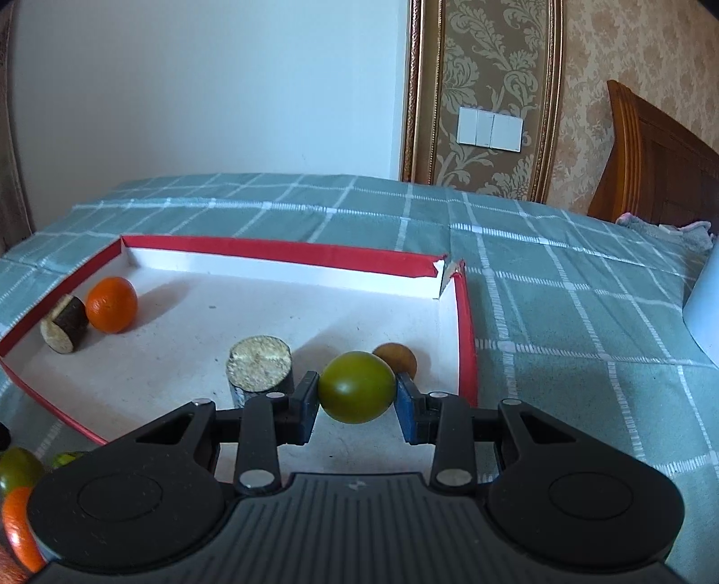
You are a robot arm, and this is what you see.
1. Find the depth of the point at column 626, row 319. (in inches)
9.6 inches
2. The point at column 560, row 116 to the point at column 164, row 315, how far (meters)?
0.956 meters
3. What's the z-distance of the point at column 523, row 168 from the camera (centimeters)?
73.6 centimeters
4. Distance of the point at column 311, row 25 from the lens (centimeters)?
58.8 centimeters
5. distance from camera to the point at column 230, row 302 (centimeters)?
24.4 centimeters
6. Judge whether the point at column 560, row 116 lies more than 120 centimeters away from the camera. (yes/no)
no
